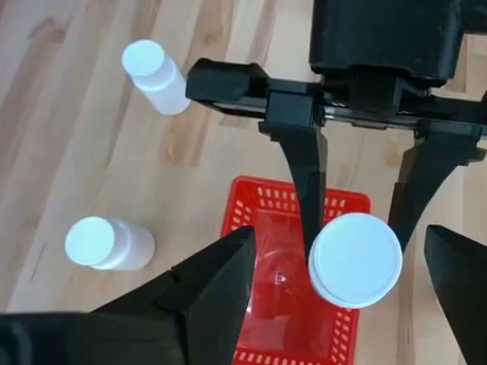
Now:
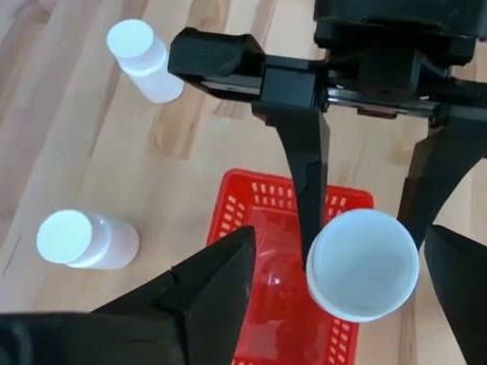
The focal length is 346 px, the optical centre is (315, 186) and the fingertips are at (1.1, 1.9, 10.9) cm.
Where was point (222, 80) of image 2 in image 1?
[232, 102]
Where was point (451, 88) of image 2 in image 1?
[431, 105]
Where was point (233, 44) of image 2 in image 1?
[242, 73]
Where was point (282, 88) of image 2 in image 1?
[284, 110]
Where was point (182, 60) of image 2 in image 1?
[198, 88]
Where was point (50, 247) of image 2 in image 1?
[78, 250]
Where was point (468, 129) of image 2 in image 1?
[445, 142]
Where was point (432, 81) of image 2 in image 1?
[414, 101]
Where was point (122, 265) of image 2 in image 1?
[139, 266]
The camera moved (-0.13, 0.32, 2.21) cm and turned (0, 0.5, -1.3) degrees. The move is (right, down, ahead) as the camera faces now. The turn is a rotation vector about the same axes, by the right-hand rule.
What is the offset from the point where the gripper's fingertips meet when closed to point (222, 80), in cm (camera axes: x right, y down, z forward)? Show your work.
In image 1: (232, 102)
Lens distortion: small
Without the rotation = (232, 102) rotated by (0, -0.5, 1.3) degrees = (231, 100)
Shift in y = 100 − 80 = 20 px
Pixels from centre = 100 − 186 = -86 px
Depth = (focal length × move down − pixels from centre × move ahead) / shift = (346 × 0.32 − (-86) × 2.21) / 20 = (110.72 − (-190.06)) / 20 = 300.78 / 20 = 15.0 cm
Right of the camera = (x − centre x) × depth / focal length = (222 − 315) × 15.0 / 346 = -4.0 cm
Down from the camera = (y − centre y) × depth / focal length = (80 − 186) × 15.0 / 346 = -4.6 cm
Offset = (right, down, depth) − fingertips = (-4.0, -4.6, 15.0) − (1.1, 1.9, 10.9) = (-5.1, -6.5, 4.1) cm
Between the fingers? no
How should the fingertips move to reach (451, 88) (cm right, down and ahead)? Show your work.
In image 1: (431, 105)
Lens distortion: small
Without the rotation = (431, 105) rotated by (0, -0.5, 1.3) degrees = (429, 108)
Shift in x = 429 − 451 = -22 px
Pixels from centre = 429 − 315 = 114 px
Depth = (focal length × move right − pixels from centre × move ahead) / shift = (346 × (-0.13) − 114 × 2.21) / (-22) = (-44.98 − 251.94) / (-22) = -296.92 / (-22) = 13.5 cm
Right of the camera = (x − centre x) × depth / focal length = (451 − 315) × 13.5 / 346 = 5.3 cm
Down from the camera = (y − centre y) × depth / focal length = (88 − 186) × 13.5 / 346 = -3.8 cm
Offset = (right, down, depth) − fingertips = (5.3, -3.8, 13.5) − (1.1, 1.9, 10.9) = (4.2, -5.7, 2.6) cm
Between the fingers? no
